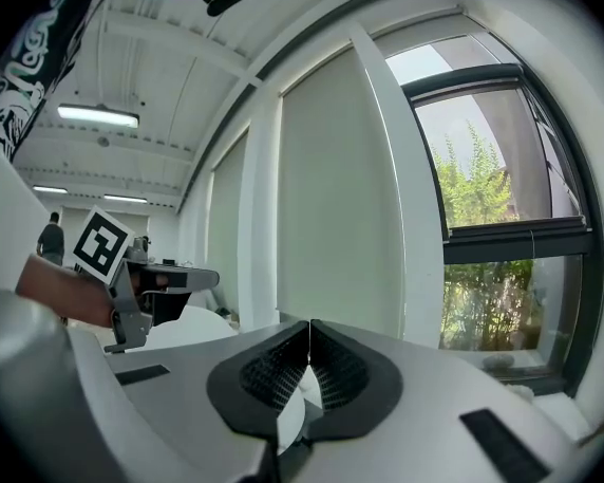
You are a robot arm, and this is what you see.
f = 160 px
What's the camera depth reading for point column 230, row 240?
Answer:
1.56 m.
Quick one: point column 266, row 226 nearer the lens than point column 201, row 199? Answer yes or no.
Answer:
Yes.
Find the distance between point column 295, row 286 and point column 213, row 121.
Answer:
2.09 m.
